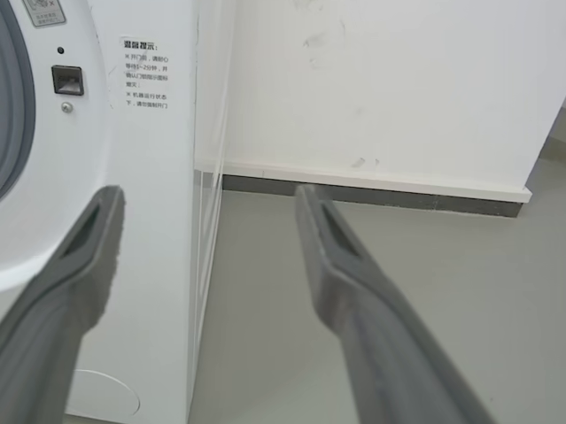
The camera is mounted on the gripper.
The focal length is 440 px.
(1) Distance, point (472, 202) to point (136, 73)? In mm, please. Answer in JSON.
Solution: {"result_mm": 941}
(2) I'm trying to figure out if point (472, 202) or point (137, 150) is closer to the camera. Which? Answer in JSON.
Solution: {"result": "point (137, 150)"}
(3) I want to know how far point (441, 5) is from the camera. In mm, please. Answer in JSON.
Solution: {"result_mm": 810}
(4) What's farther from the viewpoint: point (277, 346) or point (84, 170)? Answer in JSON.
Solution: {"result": "point (277, 346)"}
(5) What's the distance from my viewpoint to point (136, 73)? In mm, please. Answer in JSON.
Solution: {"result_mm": 277}
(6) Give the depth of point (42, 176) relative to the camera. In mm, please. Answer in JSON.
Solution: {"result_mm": 349}
